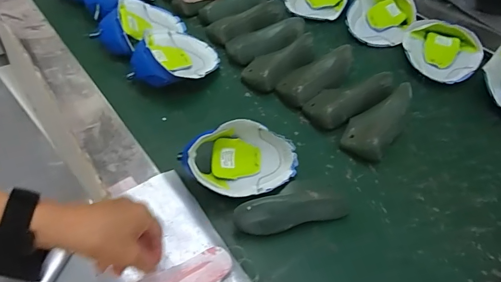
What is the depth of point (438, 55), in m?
0.79
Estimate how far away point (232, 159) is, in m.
0.53
